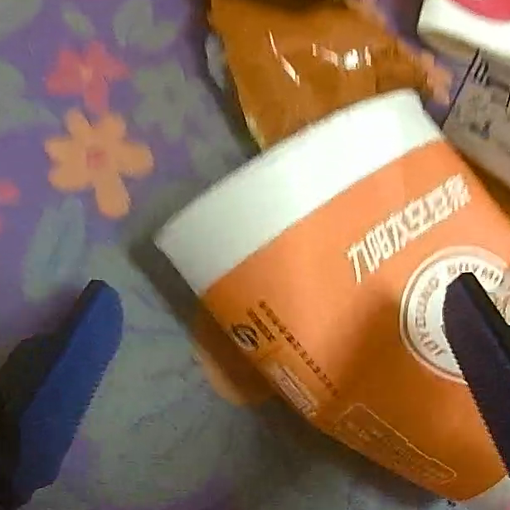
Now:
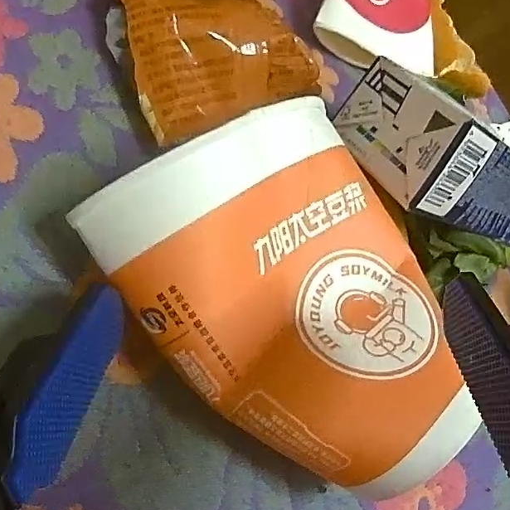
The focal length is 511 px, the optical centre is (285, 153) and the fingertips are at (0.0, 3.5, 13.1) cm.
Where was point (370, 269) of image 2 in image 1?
[480, 267]
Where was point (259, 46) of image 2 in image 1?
[362, 53]
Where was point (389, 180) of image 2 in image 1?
out of view
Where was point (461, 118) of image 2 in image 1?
out of view
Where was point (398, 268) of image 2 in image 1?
out of view
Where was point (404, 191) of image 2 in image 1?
out of view
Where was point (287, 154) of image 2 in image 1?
[379, 154]
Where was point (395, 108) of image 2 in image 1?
[505, 98]
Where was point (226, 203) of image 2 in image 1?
[316, 211]
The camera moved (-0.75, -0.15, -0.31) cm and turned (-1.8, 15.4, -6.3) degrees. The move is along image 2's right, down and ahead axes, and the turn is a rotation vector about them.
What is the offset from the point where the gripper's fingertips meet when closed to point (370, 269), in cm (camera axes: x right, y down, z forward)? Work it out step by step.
Match in image 1: (480, 267)
Lens distortion: too large to triangulate
Estimated depth ≈ 13.9 cm
Right of the camera = (x - centre x) * depth / focal length = (370 - 285) * 13.9 / 511 = 2.3 cm
Down from the camera = (y - centre y) * depth / focal length = (269 - 153) * 13.9 / 511 = 3.2 cm
From the fingertips = (right, down, depth) - fingertips = (2.3, 3.2, 13.9) - (0.0, 3.5, 13.1) = (2.3, -0.3, 0.8) cm
Between the fingers? maybe
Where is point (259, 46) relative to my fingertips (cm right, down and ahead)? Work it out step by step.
Match in image 1: (362, 53)
Lens distortion: too large to triangulate
Estimated depth ≈ 19.1 cm
Right of the camera = (x - centre x) * depth / focal length = (259 - 285) * 19.1 / 511 = -1.0 cm
Down from the camera = (y - centre y) * depth / focal length = (46 - 153) * 19.1 / 511 = -4.0 cm
From the fingertips = (right, down, depth) - fingertips = (-1.0, -4.0, 19.1) - (0.0, 3.5, 13.1) = (-1.0, -7.5, 6.0) cm
Between the fingers? no
